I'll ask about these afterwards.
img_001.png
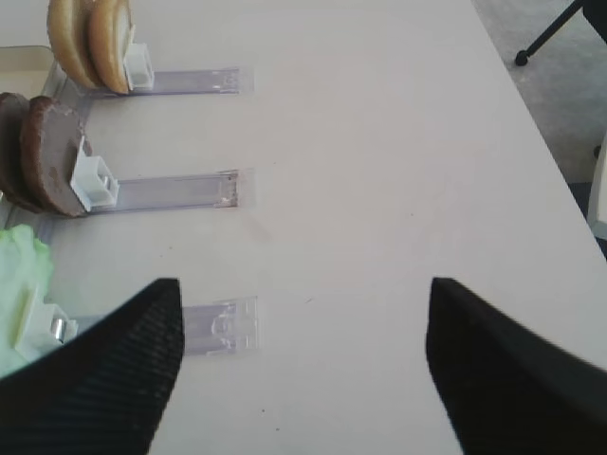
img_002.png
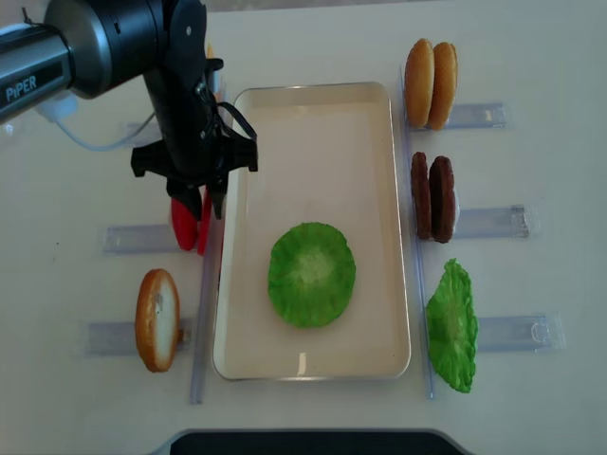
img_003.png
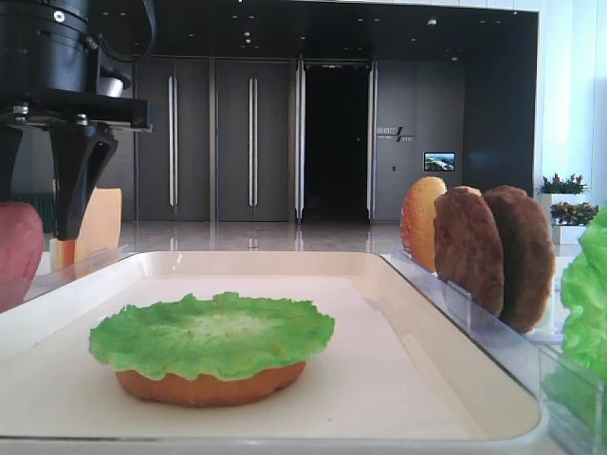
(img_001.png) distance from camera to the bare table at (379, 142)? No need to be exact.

401 mm

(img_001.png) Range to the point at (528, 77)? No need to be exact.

1683 mm

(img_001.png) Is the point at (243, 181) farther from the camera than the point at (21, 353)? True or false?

true

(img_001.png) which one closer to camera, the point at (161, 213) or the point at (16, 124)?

the point at (16, 124)

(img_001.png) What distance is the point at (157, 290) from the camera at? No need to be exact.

107 mm

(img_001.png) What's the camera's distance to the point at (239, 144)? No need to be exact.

390 mm

